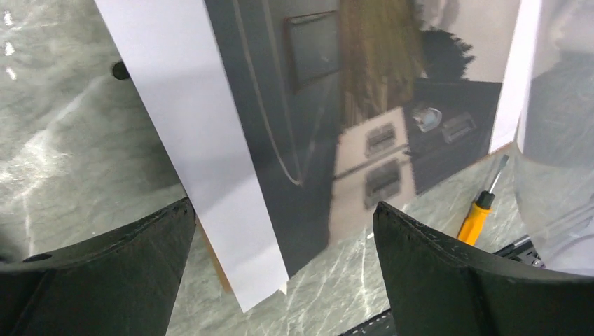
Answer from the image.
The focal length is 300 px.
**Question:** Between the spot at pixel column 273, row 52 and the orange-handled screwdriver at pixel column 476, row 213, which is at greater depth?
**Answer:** the orange-handled screwdriver at pixel column 476, row 213

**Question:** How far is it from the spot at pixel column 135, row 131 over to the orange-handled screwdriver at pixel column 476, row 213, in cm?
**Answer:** about 33.3 cm

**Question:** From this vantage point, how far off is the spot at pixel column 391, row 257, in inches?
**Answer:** about 4.7 in

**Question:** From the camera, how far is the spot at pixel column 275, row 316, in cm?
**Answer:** about 25.8 cm

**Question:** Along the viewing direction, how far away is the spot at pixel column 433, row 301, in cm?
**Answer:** about 8.4 cm

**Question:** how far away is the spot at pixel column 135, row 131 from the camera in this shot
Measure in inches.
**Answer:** about 5.6 in

